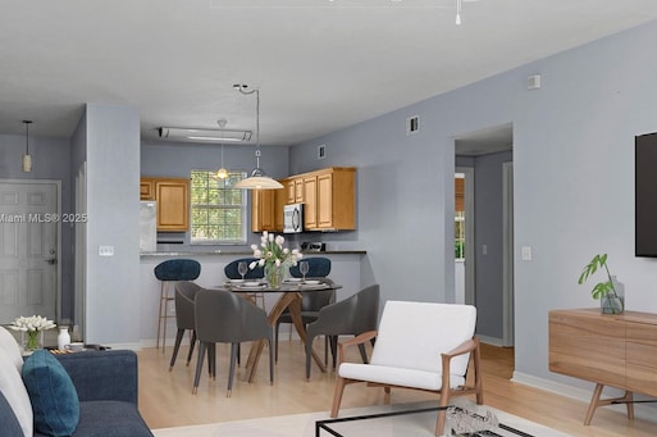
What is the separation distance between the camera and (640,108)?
16.8 feet

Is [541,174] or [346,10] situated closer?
[346,10]

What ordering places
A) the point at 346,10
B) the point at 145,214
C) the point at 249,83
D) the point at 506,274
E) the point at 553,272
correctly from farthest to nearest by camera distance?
the point at 145,214, the point at 506,274, the point at 249,83, the point at 553,272, the point at 346,10

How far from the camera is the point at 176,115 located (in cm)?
890

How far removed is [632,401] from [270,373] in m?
2.73

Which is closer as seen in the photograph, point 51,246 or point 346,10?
point 346,10

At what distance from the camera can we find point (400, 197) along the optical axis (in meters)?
8.32

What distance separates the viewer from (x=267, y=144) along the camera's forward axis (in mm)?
11546

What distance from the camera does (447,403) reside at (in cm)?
446

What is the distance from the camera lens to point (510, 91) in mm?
6449

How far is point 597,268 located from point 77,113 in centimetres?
599

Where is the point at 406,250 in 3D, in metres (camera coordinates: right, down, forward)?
(0.84, 0.34, 8.18)

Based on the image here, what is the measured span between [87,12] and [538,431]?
3.82m

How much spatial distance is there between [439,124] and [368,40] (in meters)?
2.24

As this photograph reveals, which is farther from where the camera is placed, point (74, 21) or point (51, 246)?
point (51, 246)

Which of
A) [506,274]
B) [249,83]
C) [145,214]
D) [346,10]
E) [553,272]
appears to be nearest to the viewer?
[346,10]

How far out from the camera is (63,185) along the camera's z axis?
430 inches

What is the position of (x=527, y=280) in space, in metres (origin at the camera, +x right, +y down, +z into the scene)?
(1.62, 0.50, 6.22)

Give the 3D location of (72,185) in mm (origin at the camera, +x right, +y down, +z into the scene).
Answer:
(-3645, -474, 10850)

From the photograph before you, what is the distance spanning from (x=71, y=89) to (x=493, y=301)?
16.6 feet

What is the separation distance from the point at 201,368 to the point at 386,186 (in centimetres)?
330

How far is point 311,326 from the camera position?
6293 millimetres

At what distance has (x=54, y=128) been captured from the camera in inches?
388
